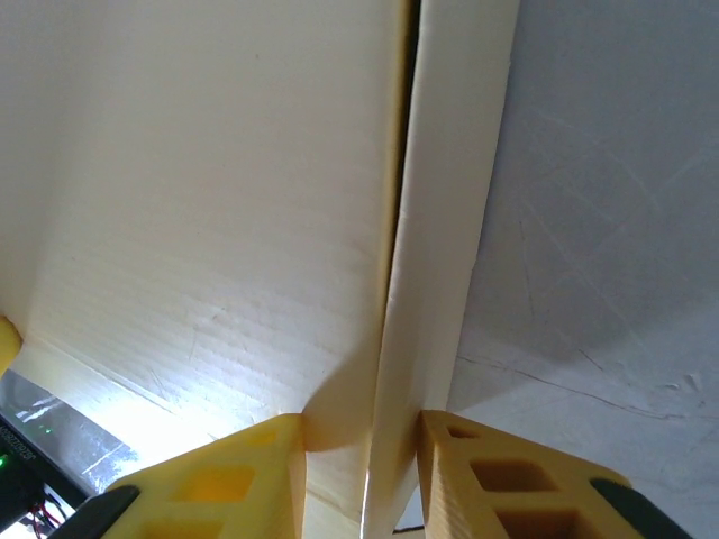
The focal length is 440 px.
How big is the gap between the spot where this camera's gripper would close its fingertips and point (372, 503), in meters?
0.017

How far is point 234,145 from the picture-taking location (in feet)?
0.314

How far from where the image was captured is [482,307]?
0.347 feet

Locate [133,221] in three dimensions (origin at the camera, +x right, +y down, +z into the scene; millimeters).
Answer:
(-60, -13, 119)

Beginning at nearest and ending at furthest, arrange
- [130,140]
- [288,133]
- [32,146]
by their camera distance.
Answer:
1. [288,133]
2. [130,140]
3. [32,146]

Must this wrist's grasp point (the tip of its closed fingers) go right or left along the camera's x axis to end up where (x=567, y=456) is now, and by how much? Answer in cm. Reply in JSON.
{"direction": "right", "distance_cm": 3.2}

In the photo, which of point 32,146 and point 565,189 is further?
point 32,146

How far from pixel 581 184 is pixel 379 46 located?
47 mm

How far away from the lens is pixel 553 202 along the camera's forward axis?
8.9 centimetres

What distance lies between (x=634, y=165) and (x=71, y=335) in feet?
0.538

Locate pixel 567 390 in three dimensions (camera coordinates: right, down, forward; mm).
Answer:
(50, 28, 102)

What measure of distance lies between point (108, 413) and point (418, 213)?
132 millimetres

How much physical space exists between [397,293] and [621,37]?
0.190 ft

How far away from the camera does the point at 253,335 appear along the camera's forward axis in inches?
4.07

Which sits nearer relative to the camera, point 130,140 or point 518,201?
point 518,201

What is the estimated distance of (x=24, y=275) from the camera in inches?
5.99

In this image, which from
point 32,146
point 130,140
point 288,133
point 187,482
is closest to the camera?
point 187,482

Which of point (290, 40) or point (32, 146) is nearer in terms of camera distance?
point (290, 40)

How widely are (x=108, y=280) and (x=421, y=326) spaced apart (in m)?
0.096

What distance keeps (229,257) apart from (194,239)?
0.040ft

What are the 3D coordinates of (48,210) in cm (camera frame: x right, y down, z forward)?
(-9.7, -1.9, 13.9)

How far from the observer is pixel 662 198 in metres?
0.079

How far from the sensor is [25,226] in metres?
0.147

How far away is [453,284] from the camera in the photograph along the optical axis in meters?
0.097

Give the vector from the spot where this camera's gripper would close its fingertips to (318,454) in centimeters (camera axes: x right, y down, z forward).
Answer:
(-1.0, 0.7, 0.8)

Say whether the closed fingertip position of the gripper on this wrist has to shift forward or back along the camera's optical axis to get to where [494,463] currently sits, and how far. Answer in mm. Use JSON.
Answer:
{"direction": "back", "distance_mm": 22}

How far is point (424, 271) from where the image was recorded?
0.271 ft
